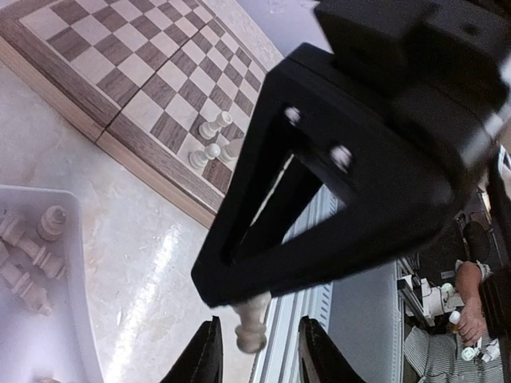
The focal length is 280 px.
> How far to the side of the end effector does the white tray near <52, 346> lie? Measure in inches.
5 left
